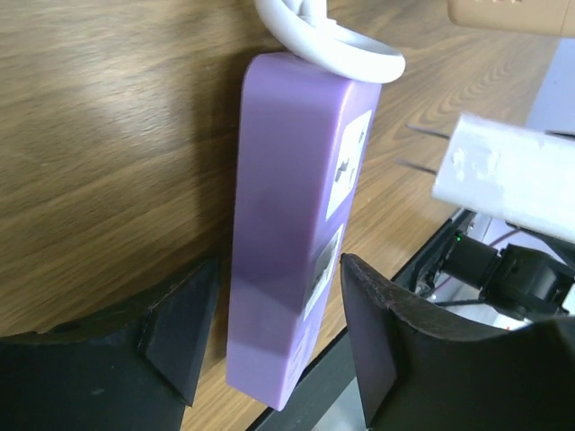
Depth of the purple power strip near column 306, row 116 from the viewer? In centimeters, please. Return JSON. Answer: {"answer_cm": 9.5}
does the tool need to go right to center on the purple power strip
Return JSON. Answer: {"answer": true}
